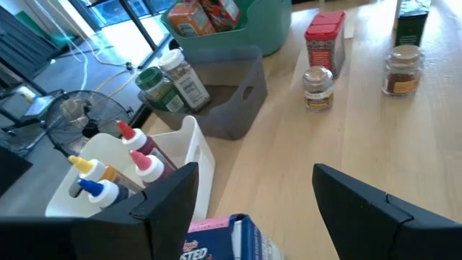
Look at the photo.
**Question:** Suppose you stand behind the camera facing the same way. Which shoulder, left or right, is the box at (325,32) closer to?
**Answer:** right

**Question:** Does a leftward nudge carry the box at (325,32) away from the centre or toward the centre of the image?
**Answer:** toward the centre

